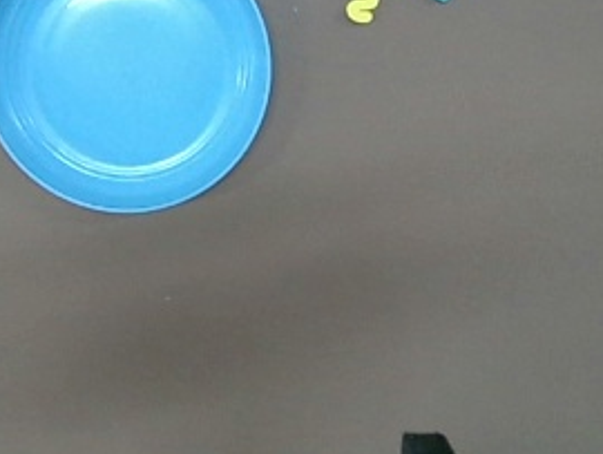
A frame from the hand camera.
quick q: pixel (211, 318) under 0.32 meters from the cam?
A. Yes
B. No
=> B. No
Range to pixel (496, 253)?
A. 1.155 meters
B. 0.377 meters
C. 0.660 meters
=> C. 0.660 meters
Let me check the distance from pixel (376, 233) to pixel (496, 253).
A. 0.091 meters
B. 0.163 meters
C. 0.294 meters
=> A. 0.091 meters
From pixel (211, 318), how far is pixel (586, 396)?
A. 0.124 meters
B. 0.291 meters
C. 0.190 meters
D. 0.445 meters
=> B. 0.291 meters
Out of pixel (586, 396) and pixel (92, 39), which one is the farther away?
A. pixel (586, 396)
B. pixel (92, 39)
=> A. pixel (586, 396)
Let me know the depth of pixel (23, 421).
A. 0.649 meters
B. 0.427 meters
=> A. 0.649 meters
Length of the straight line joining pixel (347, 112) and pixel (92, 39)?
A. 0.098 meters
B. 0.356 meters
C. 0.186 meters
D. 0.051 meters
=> C. 0.186 meters
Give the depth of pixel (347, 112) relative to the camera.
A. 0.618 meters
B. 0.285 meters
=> A. 0.618 meters
